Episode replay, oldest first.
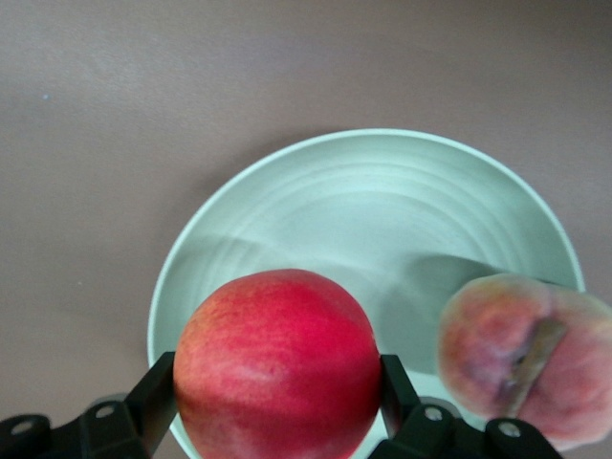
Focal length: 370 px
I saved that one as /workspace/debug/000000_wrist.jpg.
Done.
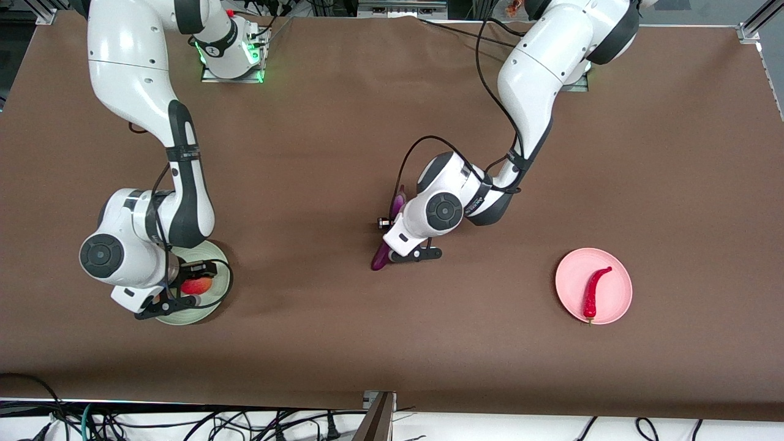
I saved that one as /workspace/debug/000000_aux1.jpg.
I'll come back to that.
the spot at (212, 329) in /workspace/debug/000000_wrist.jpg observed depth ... 12.7 centimetres
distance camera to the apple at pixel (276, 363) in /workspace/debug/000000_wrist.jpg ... 11.8 centimetres
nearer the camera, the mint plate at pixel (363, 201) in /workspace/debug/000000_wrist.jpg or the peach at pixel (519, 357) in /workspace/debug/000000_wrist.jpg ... the peach
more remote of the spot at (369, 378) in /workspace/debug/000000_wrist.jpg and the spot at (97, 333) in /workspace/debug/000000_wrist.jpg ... the spot at (97, 333) in /workspace/debug/000000_wrist.jpg
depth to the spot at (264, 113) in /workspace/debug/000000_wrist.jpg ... 19.4 centimetres
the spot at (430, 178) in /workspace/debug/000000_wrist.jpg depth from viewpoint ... 19.8 centimetres
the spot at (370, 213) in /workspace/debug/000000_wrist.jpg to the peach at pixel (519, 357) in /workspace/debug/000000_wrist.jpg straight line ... 9.7 centimetres
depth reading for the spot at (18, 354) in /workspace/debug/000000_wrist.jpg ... 21.5 centimetres
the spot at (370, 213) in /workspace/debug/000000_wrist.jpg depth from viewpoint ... 20.2 centimetres
